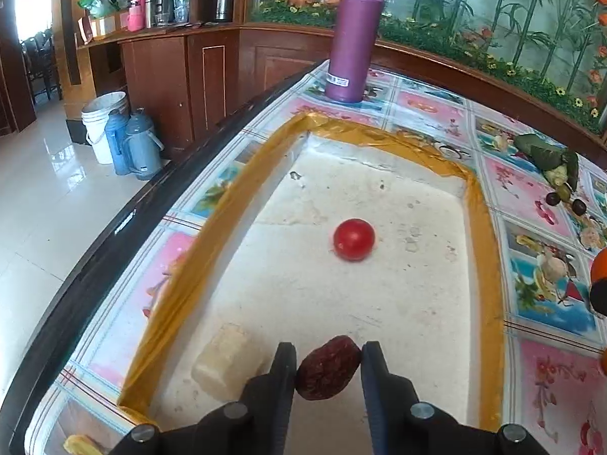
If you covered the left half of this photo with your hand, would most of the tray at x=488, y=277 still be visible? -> yes
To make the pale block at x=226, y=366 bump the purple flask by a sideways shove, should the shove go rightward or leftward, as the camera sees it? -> rightward
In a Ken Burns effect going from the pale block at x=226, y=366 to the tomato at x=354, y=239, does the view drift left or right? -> right
